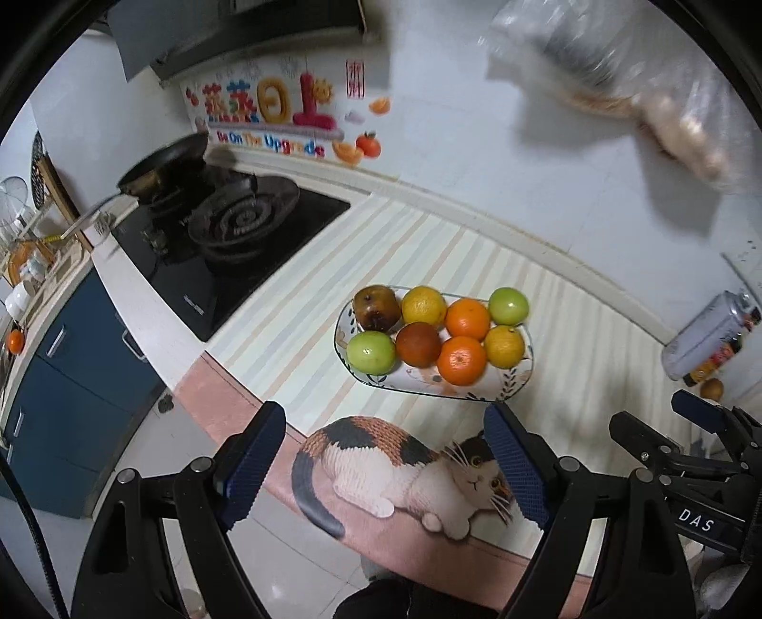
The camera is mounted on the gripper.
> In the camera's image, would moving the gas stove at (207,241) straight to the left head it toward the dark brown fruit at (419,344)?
no
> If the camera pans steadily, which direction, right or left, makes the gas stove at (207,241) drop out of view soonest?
right
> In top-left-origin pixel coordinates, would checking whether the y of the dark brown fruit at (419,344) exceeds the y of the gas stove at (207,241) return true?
yes
